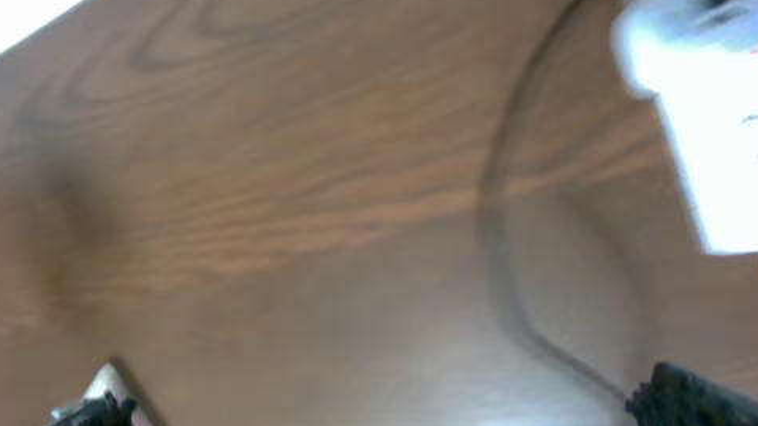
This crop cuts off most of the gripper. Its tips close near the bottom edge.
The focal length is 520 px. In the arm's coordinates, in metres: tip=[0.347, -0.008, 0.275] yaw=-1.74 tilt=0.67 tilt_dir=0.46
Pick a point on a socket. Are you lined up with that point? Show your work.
Socket: pixel (735, 110)
Going straight down, the gripper lands at: (545, 321)
Offset right in the picture: about 0.111 m
Offset up in the picture: about 0.124 m
Picture right, in the arm's axes = (cos(yaw), sin(yaw)) = (cos(-1.74), sin(-1.74)) = (-0.168, -0.986)
Picture up, in the arm's axes = (-sin(yaw), cos(yaw)) = (0.986, -0.168)
Move = offset right * picture right + offset up * picture up = 0.111 * (-0.168, -0.986) + 0.124 * (0.986, -0.168) = (0.104, -0.130) m
Target = tip + move = (0.347, -0.008) + (0.104, -0.130) = (0.451, -0.138) m
Length of the move = sqrt(0.104^2 + (-0.130)^2) = 0.166 m
Lined up (within 0.02 m)? 0.166 >= 0.02, so no
